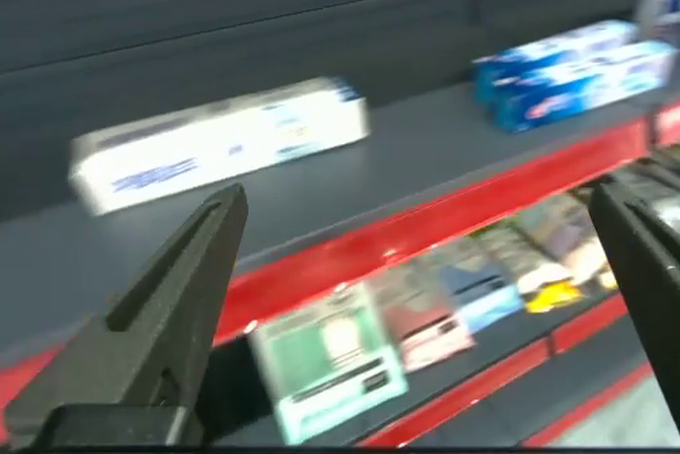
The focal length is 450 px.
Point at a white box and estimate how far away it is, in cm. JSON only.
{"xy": [219, 142], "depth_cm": 37.1}
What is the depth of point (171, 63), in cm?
50.9
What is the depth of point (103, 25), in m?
0.463
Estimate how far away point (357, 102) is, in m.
0.395
